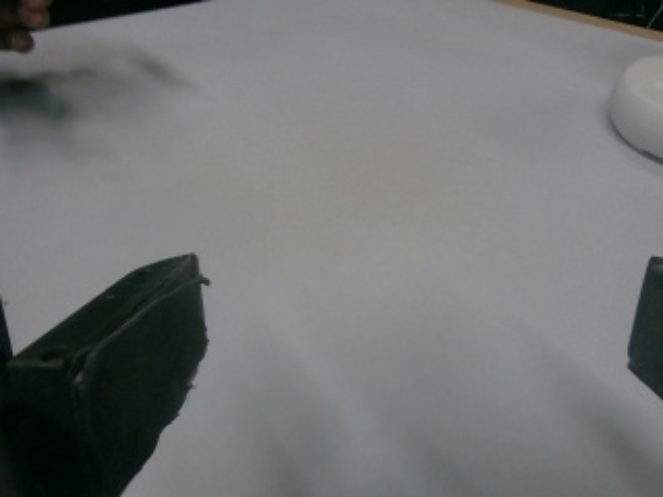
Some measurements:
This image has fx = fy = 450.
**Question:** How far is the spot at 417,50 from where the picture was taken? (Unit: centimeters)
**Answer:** 38.7 cm

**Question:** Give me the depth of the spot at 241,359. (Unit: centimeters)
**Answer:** 16.5 cm

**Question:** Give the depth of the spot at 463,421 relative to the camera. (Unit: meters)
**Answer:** 0.139 m

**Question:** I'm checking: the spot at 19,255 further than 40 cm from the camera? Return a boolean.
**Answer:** False

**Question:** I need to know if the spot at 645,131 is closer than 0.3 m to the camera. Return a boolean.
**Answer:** True

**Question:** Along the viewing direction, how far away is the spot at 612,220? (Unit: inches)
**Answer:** 8.0 in

